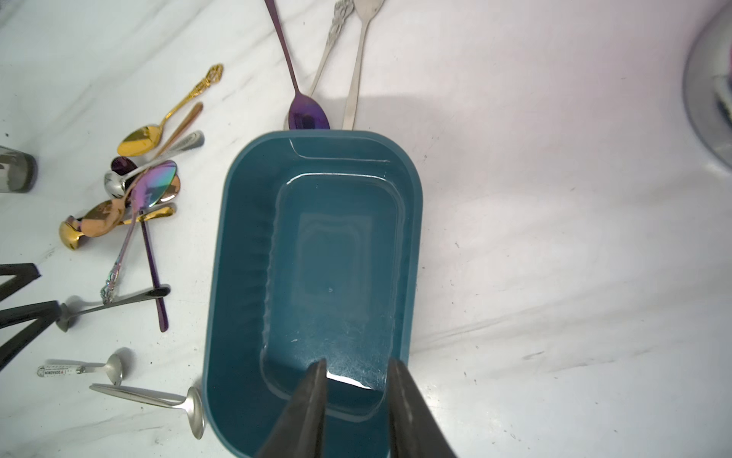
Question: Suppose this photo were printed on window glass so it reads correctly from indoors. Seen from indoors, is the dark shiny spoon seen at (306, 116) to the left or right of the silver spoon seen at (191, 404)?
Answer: right

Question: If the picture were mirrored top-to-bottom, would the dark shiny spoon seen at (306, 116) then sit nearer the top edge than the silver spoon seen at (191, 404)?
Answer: no

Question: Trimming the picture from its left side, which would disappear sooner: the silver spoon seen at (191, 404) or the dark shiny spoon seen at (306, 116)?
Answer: the silver spoon

